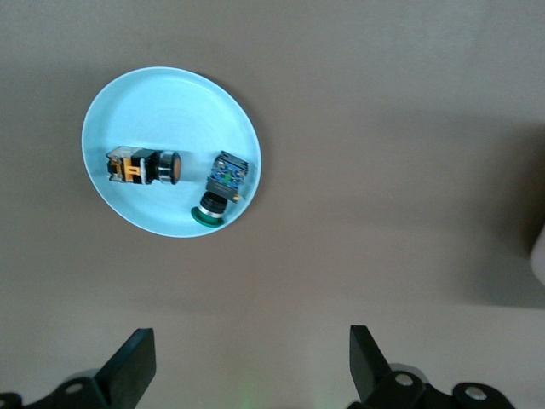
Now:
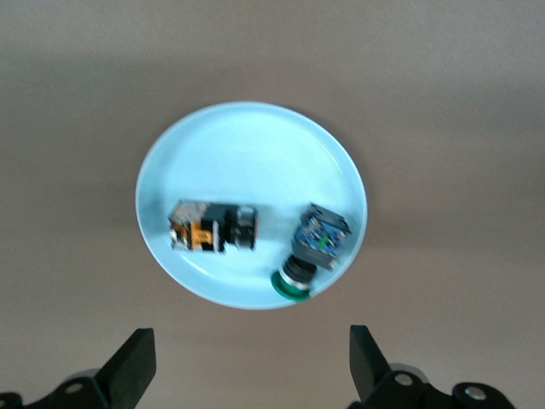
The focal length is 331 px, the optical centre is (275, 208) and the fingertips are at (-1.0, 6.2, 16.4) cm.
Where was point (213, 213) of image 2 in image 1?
[142, 153]
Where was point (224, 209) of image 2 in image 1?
[152, 151]
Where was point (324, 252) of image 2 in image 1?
[228, 186]
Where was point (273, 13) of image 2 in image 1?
[185, 1]
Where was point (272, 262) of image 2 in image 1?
[193, 199]
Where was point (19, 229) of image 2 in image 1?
out of view
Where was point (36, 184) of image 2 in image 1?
out of view
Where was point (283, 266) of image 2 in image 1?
[200, 201]
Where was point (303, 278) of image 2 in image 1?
[216, 208]
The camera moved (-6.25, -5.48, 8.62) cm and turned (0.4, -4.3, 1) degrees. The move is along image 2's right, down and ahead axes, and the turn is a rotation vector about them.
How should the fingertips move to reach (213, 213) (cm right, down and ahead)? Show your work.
Match in image 1: (142, 153)
Lens distortion: small
With the camera's turn undone = (142, 153) rotated by (-0.4, 4.3, -1) degrees = (169, 159)
Shift in y = 159 - 213 = -54 px
Pixels from centre = 159 - 208 = -49 px
Depth = (focal length * move down - pixels from centre * move ahead) / shift = (331 * (-5.48) - (-49) * 8.62) / (-54) = (-1813.88 - (-422.38)) / (-54) = -1391.5 / (-54) = 25.8 cm
Right of the camera = (x - centre x) * depth / focal length = (213 - 275) * 25.8 / 331 = -4.8 cm
Down from the camera = (y - centre y) * depth / focal length = (213 - 208) * 25.8 / 331 = 0.4 cm
Offset = (right, down, depth) - fingertips = (-4.8, 0.4, 25.8) - (-1.0, 6.2, 16.4) = (-3.8, -5.8, 9.4) cm
Between the fingers? no
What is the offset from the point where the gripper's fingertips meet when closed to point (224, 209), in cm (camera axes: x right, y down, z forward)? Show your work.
Match in image 1: (152, 151)
Lens distortion: small
With the camera's turn undone = (152, 151) rotated by (-0.4, 4.3, -1) degrees = (179, 157)
Shift in y = 157 - 209 = -52 px
Pixels from centre = 157 - 208 = -51 px
Depth = (focal length * move down - pixels from centre * move ahead) / shift = (331 * (-5.48) - (-51) * 8.62) / (-52) = (-1813.88 - (-439.62)) / (-52) = -1374.26 / (-52) = 26.4 cm
Right of the camera = (x - centre x) * depth / focal length = (224 - 275) * 26.4 / 331 = -4.1 cm
Down from the camera = (y - centre y) * depth / focal length = (209 - 208) * 26.4 / 331 = 0.1 cm
Offset = (right, down, depth) - fingertips = (-4.1, 0.1, 26.4) - (-1.0, 6.2, 16.4) = (-3.1, -6.1, 10.0) cm
Between the fingers? no
